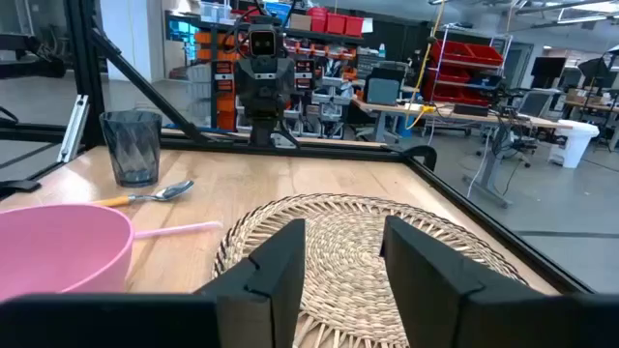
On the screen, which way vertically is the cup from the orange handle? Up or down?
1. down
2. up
2
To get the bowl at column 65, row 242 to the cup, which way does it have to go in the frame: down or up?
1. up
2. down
1
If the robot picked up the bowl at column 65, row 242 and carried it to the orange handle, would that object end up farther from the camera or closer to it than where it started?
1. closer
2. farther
2
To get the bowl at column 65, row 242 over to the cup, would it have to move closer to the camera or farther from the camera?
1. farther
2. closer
1
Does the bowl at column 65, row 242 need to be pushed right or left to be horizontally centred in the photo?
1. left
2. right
2
